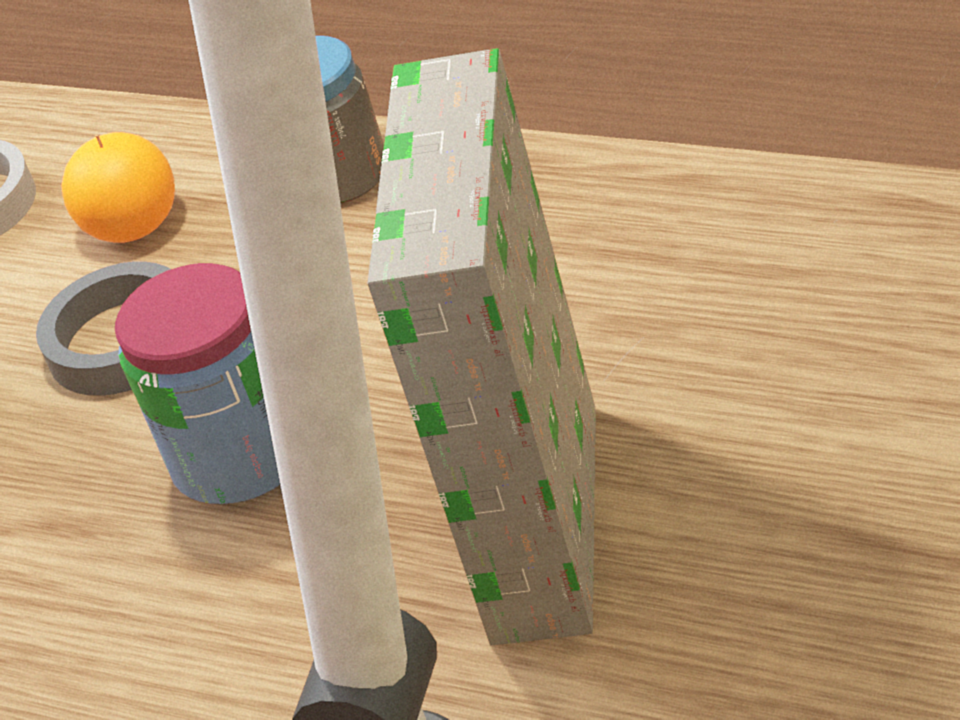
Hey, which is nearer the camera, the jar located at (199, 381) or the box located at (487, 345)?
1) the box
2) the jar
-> 1) the box
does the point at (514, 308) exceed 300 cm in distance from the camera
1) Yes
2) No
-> 2) No
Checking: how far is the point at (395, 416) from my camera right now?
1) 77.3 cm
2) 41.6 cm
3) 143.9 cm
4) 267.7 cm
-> 3) 143.9 cm
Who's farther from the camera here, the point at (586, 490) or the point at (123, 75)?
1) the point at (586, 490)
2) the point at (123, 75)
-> 2) the point at (123, 75)
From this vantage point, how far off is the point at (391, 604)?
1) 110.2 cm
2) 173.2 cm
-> 1) 110.2 cm
